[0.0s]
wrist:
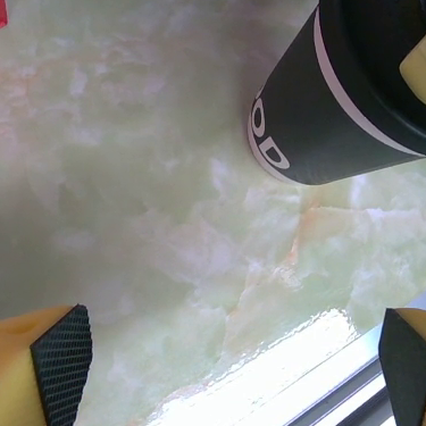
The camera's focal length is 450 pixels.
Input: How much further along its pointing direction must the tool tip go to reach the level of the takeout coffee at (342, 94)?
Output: 0.073 m.
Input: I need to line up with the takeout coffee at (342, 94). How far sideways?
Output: 0.035 m to the right.
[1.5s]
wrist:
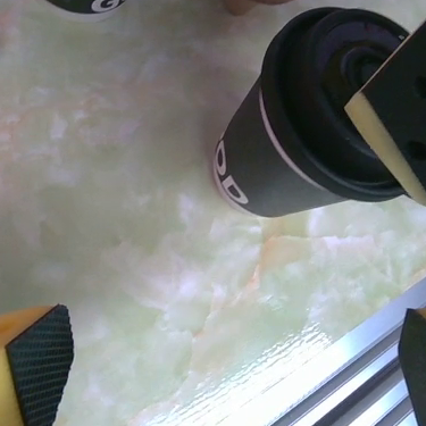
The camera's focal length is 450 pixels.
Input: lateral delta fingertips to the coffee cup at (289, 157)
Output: 0.021 m to the right.
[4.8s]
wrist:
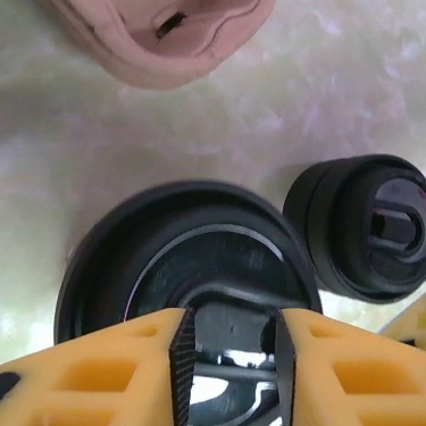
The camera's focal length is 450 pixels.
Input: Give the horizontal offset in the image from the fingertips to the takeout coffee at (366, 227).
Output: 0.069 m to the right.
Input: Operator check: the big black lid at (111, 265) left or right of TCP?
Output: Left.
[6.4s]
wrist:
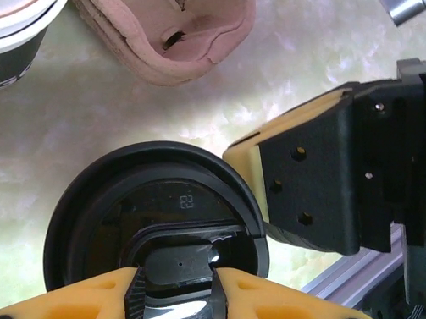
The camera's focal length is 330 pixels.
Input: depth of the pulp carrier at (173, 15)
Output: 0.243 m.
